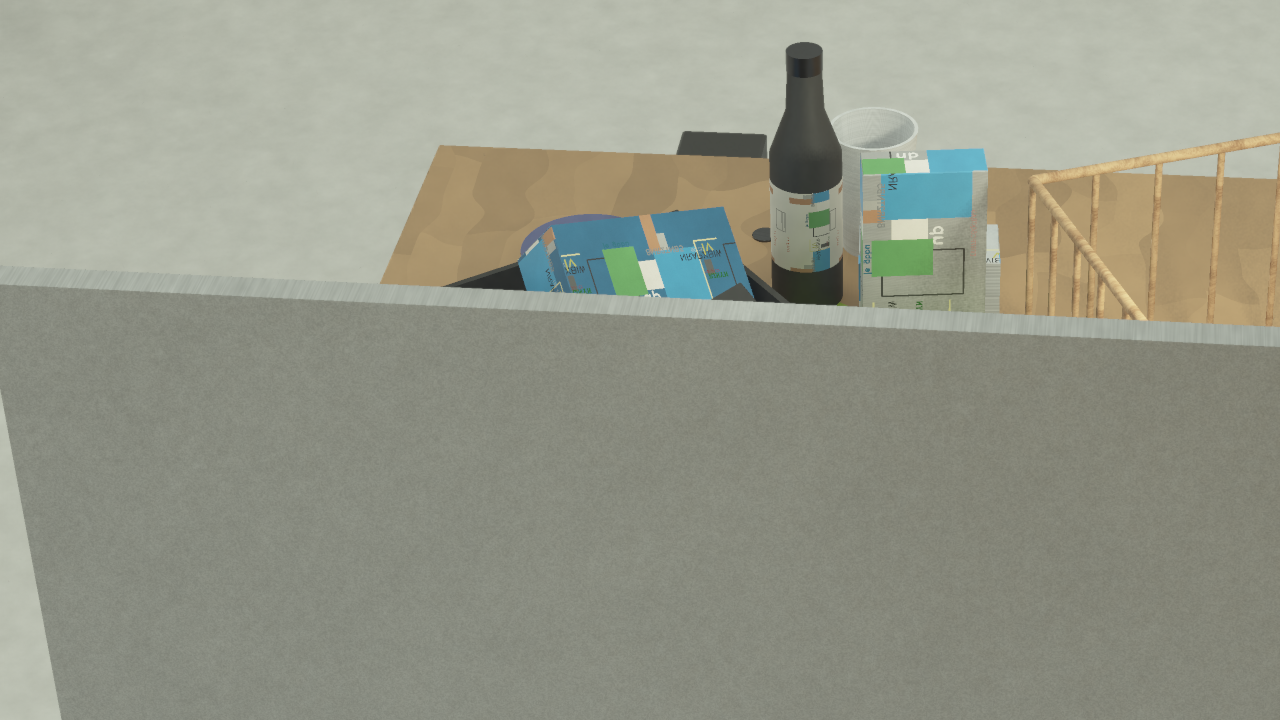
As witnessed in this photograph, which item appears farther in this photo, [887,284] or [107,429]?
[887,284]

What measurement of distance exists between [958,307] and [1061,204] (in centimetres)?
30.3

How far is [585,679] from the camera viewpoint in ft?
6.049

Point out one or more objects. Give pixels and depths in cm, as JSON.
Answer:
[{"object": "box", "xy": [923, 229], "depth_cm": 241.4}]

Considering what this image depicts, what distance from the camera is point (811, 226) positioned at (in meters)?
2.536

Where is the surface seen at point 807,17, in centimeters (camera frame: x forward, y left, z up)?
(504.6, -27.4, 56.1)

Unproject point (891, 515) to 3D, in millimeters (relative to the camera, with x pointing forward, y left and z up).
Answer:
(1743, -142, -88)

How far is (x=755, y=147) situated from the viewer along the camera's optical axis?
413.1 cm

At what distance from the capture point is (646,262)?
2.433 metres

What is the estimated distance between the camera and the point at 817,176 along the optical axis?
8.240 feet

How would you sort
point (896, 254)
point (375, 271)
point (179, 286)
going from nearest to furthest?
1. point (179, 286)
2. point (896, 254)
3. point (375, 271)

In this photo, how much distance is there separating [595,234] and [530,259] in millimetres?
58

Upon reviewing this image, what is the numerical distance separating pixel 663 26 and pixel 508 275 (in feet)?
8.426

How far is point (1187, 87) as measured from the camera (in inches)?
188.60

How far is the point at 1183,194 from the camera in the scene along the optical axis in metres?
2.721

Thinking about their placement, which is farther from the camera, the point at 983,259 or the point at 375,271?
the point at 375,271

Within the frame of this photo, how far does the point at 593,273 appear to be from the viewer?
2407mm

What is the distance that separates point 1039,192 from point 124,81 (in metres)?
2.883
